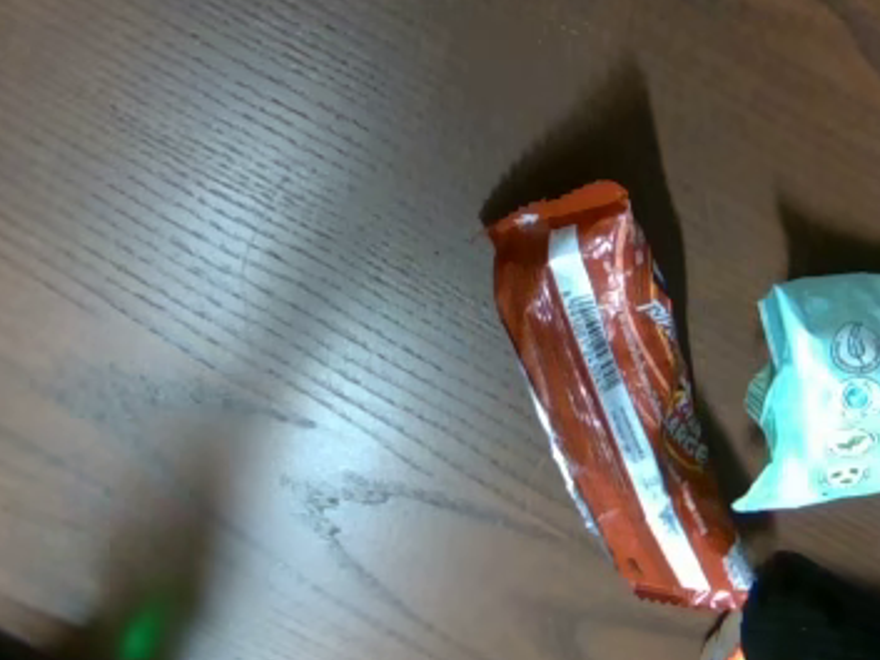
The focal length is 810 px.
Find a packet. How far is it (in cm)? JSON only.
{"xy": [584, 305], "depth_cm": 23.6}
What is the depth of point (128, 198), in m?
0.27
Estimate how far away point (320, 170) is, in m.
0.26
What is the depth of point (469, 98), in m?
0.24
